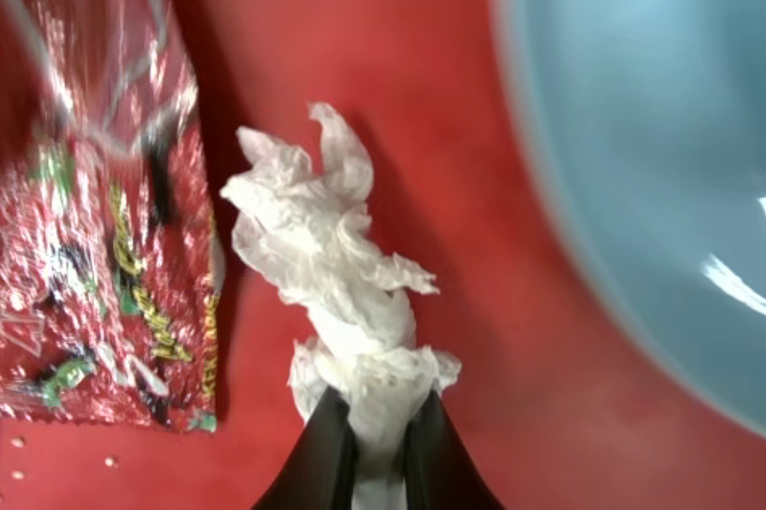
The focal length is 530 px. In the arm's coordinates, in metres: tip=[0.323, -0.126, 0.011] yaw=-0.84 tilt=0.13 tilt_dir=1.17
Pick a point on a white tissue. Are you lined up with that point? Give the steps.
White tissue: pixel (305, 221)
Going straight down, the gripper lands at: (382, 405)
Gap right in the picture ≈ -0.013 m
Gap up in the picture ≈ 0.035 m
Picture right, in the arm's axes = (cos(yaw), sin(yaw)) = (cos(-0.84), sin(-0.84)) = (0.667, -0.745)
Picture up, in the arm's axes = (-sin(yaw), cos(yaw)) = (0.745, 0.667)
Move = gap right × picture right + gap up × picture up = -0.013 × (0.667, -0.745) + 0.035 × (0.745, 0.667) = (0.017, 0.033) m
New position = tip + move = (0.323, -0.126) + (0.017, 0.033) = (0.340, -0.093) m
Distance to move = √(0.017² + 0.033²) = 0.037 m
Lined up (within 0.02 m)? 0.037 ≥ 0.02, so no
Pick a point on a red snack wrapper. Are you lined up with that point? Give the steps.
Red snack wrapper: pixel (78, 261)
Going straight down, the gripper lands at: (382, 405)
Gap right in the picture ≈ -0.061 m
Gap up in the picture ≈ 0.021 m
Picture right, in the arm's axes = (cos(yaw), sin(yaw)) = (cos(-0.84), sin(-0.84)) = (0.667, -0.745)
Picture up, in the arm's axes = (-sin(yaw), cos(yaw)) = (0.745, 0.667)
Move = gap right × picture right + gap up × picture up = -0.061 × (0.667, -0.745) + 0.021 × (0.745, 0.667) = (-0.025, 0.059) m
New position = tip + move = (0.323, -0.126) + (-0.025, 0.059) = (0.298, -0.067) m
Distance to move = √((-0.025)² + 0.059²) = 0.064 m
Lined up (within 0.02 m)? 0.064 ≥ 0.02, so no
